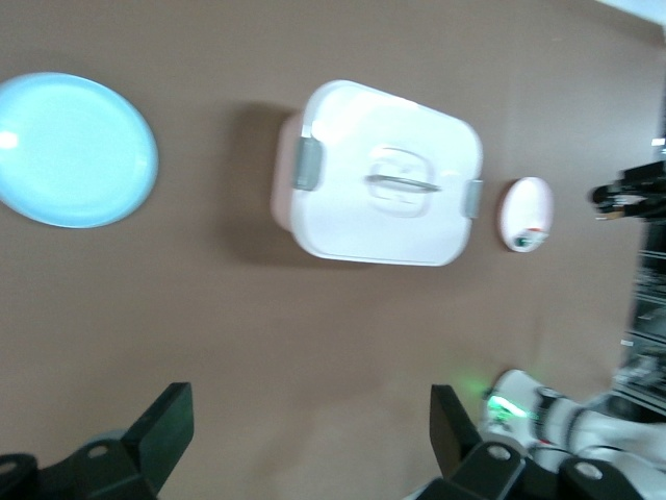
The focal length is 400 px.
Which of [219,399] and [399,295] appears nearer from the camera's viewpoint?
[219,399]

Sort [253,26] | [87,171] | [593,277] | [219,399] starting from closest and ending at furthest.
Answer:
[87,171] < [253,26] < [219,399] < [593,277]

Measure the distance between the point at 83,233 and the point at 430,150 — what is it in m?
0.51

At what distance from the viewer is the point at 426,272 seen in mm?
869

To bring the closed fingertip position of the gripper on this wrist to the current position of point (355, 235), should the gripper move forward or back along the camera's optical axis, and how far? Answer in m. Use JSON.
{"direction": "forward", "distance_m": 0.405}

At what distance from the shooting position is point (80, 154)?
513 mm

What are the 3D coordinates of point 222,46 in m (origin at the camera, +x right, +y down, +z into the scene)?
(-0.166, -0.302, 0.582)

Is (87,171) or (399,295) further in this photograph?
(399,295)

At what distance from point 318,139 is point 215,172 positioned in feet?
0.61

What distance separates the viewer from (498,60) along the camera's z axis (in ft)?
2.86

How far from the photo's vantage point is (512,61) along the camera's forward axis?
893mm

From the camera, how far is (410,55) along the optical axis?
75.1 cm

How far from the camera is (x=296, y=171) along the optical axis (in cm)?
51.6

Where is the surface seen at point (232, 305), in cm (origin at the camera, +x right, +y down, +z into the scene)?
(-16.9, 8.4, 65.8)

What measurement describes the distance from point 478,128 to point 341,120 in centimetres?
46.7

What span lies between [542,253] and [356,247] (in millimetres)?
728

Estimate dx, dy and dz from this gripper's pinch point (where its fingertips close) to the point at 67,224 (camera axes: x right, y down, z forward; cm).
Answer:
(-33.3, -10.0, 34.6)

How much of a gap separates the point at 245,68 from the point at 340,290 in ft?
1.34

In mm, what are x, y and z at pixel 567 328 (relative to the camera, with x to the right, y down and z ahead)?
(699, 224, 1211)

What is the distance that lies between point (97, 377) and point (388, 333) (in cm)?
52.6

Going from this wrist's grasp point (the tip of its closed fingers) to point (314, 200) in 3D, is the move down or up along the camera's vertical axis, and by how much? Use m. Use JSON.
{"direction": "up", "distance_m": 0.133}

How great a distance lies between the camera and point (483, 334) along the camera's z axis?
1005mm

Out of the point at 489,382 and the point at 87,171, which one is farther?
the point at 489,382

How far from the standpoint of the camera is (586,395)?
1.35 meters

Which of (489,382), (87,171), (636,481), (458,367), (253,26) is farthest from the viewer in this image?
(489,382)

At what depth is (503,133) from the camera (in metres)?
0.92

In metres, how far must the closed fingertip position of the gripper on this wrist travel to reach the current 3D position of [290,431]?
0.66
